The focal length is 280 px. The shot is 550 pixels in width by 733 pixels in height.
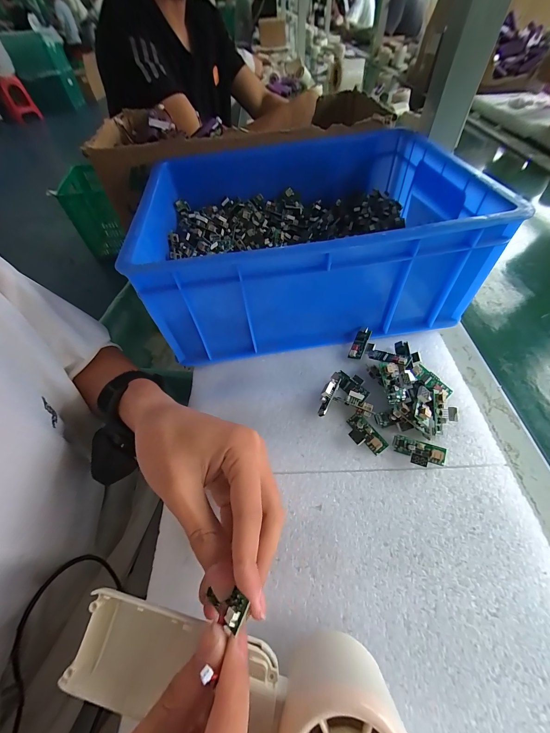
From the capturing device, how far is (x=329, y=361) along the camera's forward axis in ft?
0.976

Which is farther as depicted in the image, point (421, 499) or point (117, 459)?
point (117, 459)

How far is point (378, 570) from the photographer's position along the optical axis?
187mm

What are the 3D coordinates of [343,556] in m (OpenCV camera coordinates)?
(0.047, 0.132, 0.193)

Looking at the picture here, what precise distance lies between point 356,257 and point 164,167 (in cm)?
30.2

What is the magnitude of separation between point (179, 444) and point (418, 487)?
181mm

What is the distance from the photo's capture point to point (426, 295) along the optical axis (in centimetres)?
29.7

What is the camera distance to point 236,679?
0.382ft

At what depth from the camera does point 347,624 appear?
0.172m

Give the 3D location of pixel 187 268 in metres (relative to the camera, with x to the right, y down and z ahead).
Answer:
(-0.068, -0.076, 0.216)

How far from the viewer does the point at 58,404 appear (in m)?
0.256

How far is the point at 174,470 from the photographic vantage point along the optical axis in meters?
0.168

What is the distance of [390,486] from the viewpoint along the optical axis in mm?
217

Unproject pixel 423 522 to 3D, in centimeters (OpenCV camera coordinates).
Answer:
(10.8, 11.3, 20.2)

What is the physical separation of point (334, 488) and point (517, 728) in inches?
5.61

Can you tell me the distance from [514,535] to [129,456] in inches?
11.90

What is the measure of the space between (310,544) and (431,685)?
91 millimetres

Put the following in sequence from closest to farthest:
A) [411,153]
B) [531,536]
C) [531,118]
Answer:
[531,536] < [411,153] < [531,118]

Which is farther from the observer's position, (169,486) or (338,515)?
(338,515)

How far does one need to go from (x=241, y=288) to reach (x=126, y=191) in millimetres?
310

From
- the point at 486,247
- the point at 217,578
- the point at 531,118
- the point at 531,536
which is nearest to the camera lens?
the point at 217,578

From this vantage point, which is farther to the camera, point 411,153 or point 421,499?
point 411,153

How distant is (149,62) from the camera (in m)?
0.617
